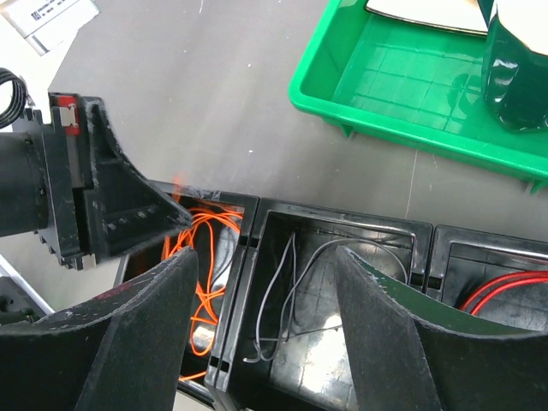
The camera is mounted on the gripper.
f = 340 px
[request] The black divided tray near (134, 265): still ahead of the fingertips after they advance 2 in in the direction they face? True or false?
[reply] True
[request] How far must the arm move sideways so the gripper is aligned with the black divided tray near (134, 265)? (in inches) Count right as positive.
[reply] -4.8
